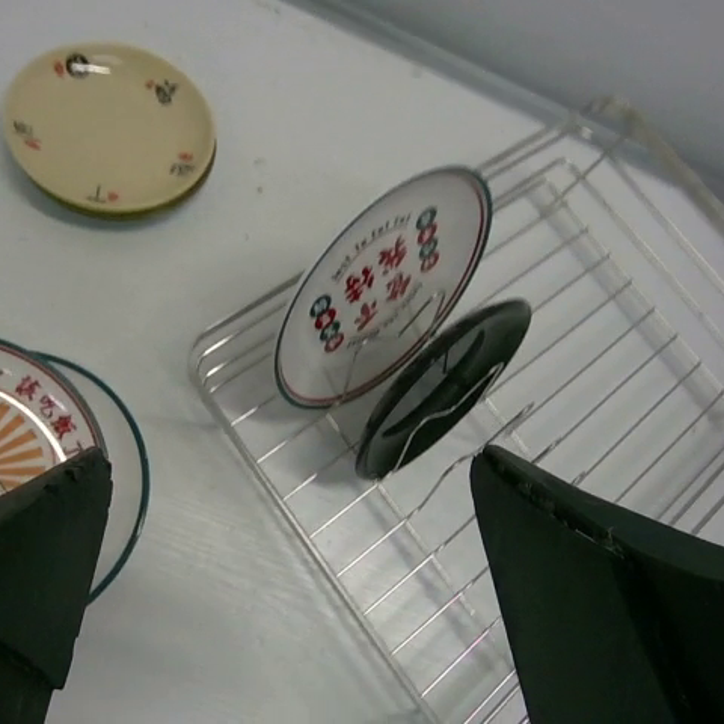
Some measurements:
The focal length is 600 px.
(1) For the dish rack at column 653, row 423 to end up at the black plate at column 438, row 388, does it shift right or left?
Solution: left
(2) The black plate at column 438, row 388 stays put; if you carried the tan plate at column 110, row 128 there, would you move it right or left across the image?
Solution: right
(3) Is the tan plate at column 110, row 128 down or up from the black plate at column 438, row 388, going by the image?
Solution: up
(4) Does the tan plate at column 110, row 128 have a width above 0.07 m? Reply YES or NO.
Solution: YES
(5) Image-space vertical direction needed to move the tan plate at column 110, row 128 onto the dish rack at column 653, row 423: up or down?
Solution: down
